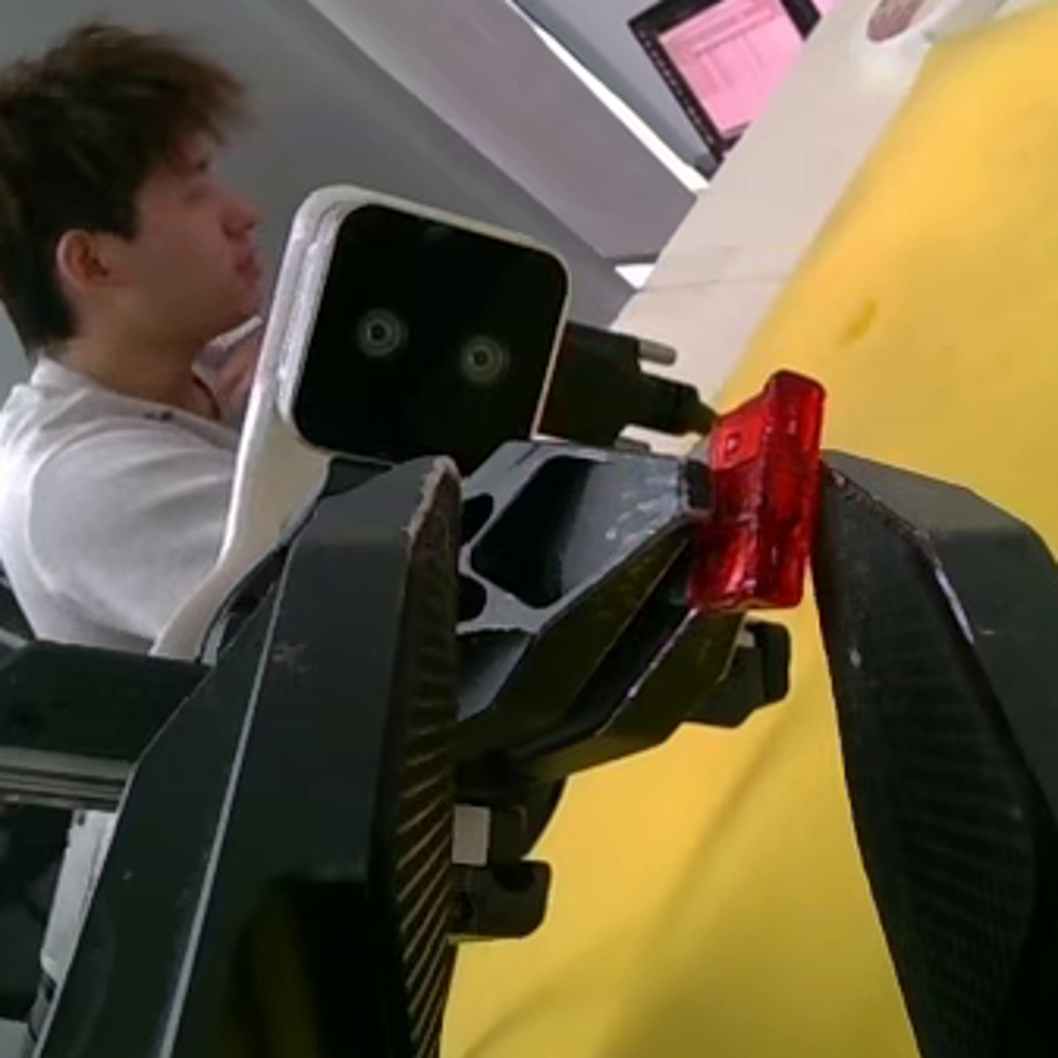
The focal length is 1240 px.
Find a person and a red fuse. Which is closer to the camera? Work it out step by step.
Person: at (127, 365), depth ≈ 91.0 cm
Red fuse: at (758, 488), depth ≈ 9.9 cm
Compare the depths: 9.9 < 91.0
Answer: red fuse
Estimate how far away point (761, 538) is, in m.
0.098
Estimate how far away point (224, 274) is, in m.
0.905
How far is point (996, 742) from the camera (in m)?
0.064
